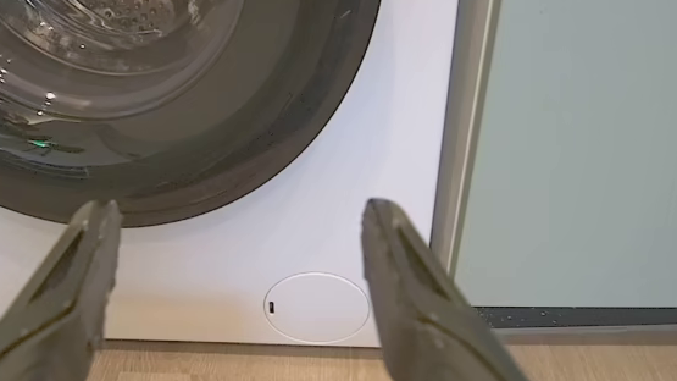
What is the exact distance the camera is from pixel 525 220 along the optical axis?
2.103 feet

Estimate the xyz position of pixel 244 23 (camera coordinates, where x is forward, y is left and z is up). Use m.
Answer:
(0.461, 0.074, 0.131)

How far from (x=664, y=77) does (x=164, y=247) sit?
0.488m

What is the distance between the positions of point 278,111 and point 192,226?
0.181 metres

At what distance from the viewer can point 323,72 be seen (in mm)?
466

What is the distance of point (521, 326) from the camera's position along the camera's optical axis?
75.7 cm

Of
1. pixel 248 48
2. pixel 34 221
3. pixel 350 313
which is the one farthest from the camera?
pixel 350 313

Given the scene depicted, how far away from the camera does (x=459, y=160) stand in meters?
0.589

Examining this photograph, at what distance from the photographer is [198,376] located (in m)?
0.708

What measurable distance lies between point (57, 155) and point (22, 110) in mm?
53

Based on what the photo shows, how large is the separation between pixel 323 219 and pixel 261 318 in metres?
0.161

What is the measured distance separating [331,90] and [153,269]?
0.986 ft

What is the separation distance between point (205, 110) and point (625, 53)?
356 millimetres

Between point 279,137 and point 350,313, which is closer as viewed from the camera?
point 279,137

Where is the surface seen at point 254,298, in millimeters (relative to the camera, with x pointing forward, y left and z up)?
(670, 94, -118)

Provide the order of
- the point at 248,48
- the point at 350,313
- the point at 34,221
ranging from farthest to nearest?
1. the point at 350,313
2. the point at 34,221
3. the point at 248,48

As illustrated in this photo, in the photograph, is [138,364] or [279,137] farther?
[138,364]

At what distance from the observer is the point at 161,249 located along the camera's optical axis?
0.620 m

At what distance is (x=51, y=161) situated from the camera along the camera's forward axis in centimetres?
52.4

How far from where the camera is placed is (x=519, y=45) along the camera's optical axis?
1.721ft

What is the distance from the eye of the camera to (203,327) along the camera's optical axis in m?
0.698

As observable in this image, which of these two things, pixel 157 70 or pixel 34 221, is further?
pixel 34 221

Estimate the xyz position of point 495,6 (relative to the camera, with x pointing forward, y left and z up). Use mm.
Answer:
(502, -126, 149)
